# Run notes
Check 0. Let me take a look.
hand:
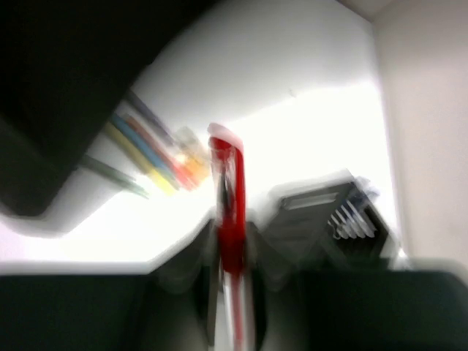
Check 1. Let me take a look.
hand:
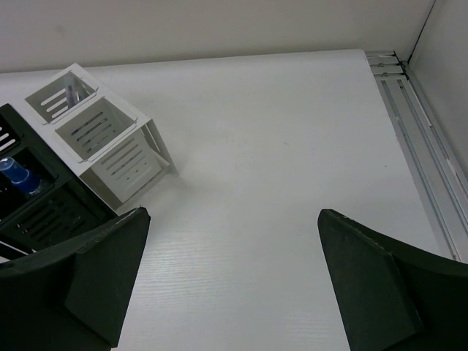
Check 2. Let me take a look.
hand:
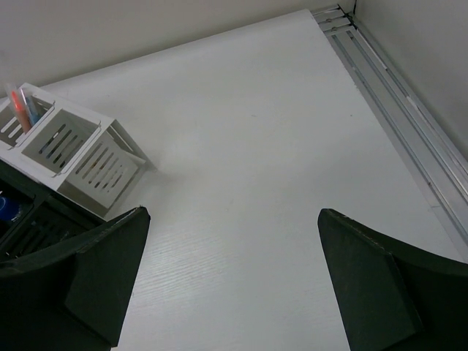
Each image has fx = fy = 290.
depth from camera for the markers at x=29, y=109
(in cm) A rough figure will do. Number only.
40
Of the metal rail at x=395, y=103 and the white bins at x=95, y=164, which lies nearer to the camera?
white bins
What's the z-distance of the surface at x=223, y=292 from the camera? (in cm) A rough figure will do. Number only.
35
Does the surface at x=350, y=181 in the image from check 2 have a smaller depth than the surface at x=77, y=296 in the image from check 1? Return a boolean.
False
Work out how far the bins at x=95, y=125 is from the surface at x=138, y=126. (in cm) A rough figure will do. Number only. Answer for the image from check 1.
9
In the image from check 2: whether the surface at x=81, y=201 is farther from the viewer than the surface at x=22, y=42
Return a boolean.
False
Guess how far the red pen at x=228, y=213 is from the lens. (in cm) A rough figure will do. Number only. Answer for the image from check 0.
11
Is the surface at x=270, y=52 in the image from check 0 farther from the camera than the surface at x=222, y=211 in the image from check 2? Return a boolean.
True
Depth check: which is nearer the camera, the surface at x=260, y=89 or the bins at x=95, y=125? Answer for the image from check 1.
bins at x=95, y=125
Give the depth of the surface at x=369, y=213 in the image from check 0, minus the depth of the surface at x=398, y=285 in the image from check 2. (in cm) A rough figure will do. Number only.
27
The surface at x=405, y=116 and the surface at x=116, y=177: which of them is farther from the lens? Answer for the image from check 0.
surface at x=405, y=116
